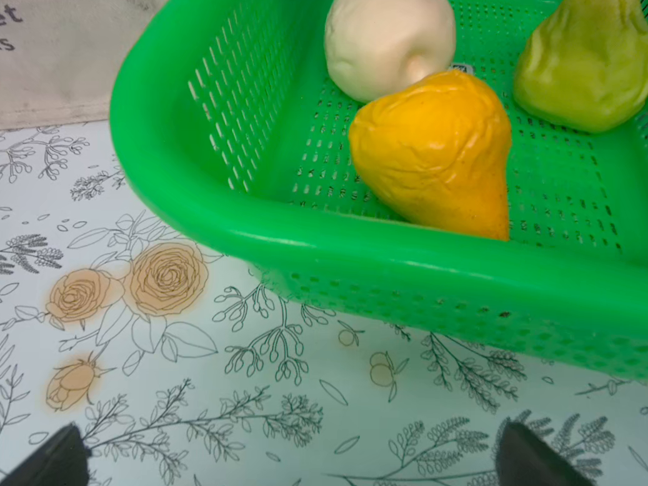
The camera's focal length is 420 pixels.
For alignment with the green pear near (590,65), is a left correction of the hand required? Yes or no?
No

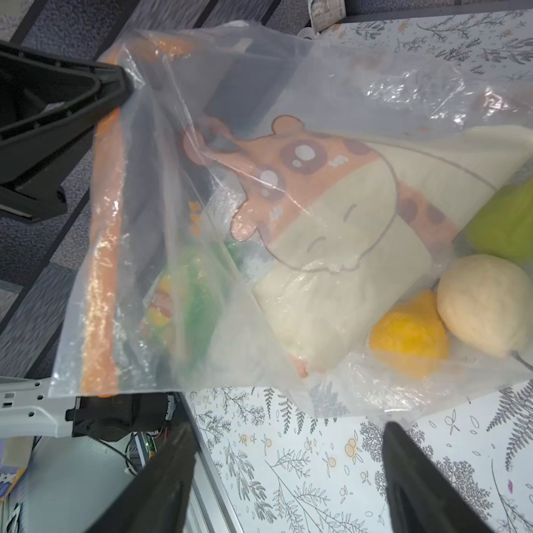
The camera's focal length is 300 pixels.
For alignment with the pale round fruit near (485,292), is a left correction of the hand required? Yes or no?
No

